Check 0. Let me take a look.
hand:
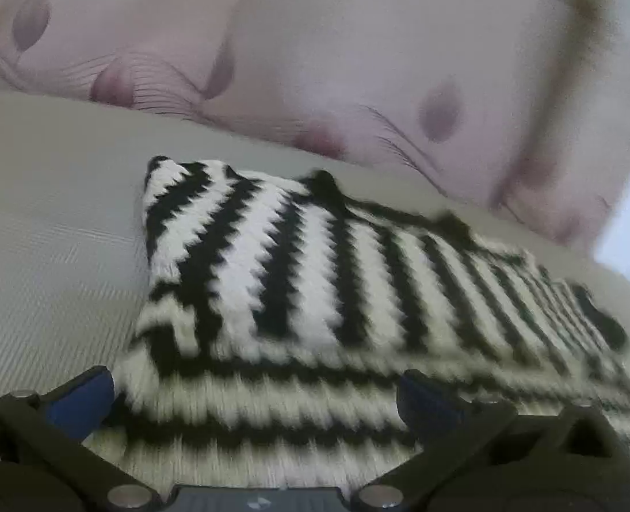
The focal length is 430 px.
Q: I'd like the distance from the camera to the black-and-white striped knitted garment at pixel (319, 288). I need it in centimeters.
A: Roughly 28.2 cm
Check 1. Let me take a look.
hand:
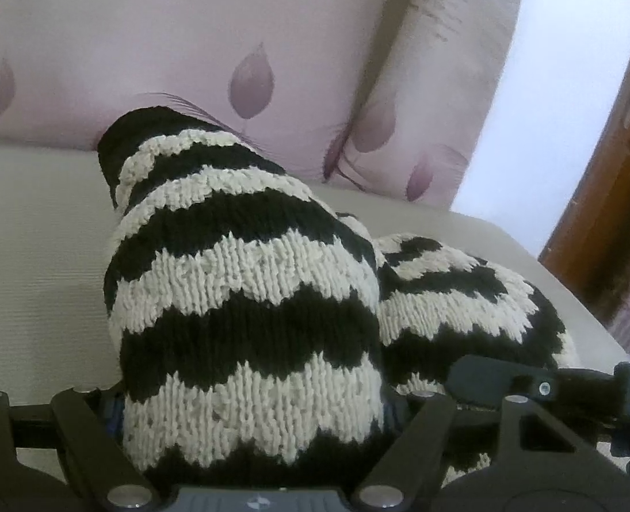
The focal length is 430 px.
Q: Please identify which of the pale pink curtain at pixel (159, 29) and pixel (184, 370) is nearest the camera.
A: Pixel (184, 370)
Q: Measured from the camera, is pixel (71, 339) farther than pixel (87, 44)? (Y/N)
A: N
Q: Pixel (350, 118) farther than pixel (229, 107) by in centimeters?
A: Roughly 7.0 cm
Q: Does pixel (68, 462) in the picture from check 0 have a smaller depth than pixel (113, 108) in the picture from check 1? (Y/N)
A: Y
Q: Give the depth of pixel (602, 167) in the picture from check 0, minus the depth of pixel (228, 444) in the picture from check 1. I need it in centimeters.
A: 45.3 cm
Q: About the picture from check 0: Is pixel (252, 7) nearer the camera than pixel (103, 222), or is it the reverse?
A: Pixel (103, 222)
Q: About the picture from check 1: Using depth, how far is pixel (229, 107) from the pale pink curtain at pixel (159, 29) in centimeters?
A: Roughly 12.0 cm
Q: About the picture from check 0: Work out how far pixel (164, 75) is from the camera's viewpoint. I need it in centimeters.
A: Roughly 42.2 cm
